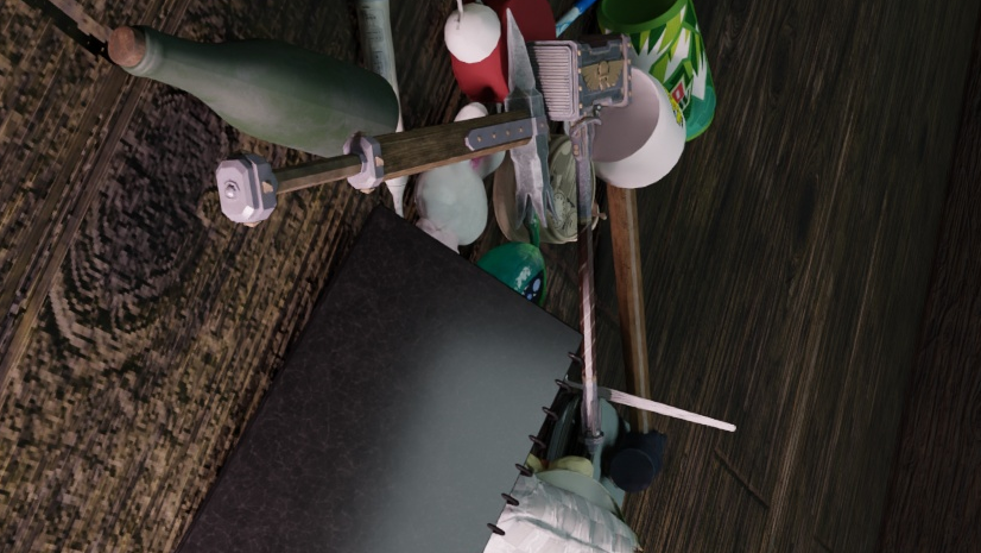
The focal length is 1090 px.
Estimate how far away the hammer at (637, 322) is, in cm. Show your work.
Opposite edges: (633, 189), (639, 491)
Real size parallel to the image plane ≈ 27.7 cm
Size in the image = √((639 - 633)² + (491 - 189)²) = 302 px
Depth = focal length × real size / size in the image = 1090 × 27.7 / 302 = 100.0 cm
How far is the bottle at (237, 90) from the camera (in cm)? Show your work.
Opposite edges: (110, 42), (398, 128)
Real size parallel to the image plane ≈ 15.6 cm
Size in the image = √((398 - 110)² + (128 - 42)²) = 301 px
Depth = focal length × real size / size in the image = 1090 × 15.6 / 301 = 56.5 cm
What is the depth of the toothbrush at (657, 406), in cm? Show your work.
Opposite edges: (558, 383), (737, 428)
Real size parallel to the image plane ≈ 15.1 cm
Size in the image = √((737 - 558)² + (428 - 383)²) = 185 px
Depth = focal length × real size / size in the image = 1090 × 15.1 / 185 = 89.0 cm
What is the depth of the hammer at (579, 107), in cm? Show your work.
Opposite edges: (545, 40), (600, 437)
Real size parallel to the image plane ≈ 30.3 cm
Size in the image = √((600 - 545)² + (437 - 40)²) = 401 px
Depth = focal length × real size / size in the image = 1090 × 30.3 / 401 = 82.4 cm
